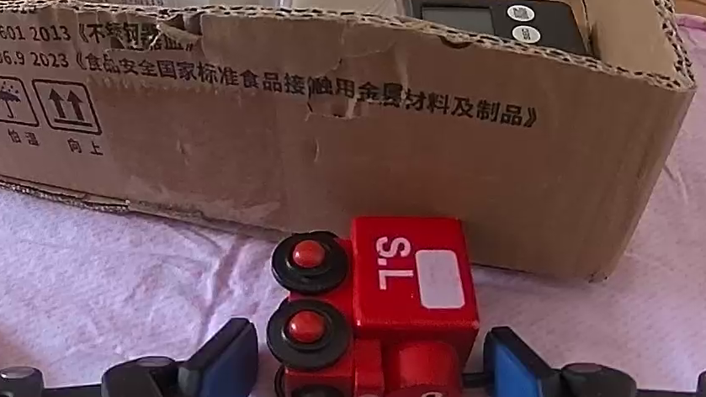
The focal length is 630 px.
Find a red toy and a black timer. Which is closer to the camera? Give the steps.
Red toy: at (372, 334), depth ~ 12.8 cm
Black timer: at (544, 23), depth ~ 23.2 cm
Comparison: 12.8 < 23.2
Closer to the camera: red toy
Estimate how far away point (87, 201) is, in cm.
19.8
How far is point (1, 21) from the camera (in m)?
0.147
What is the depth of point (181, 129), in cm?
16.4
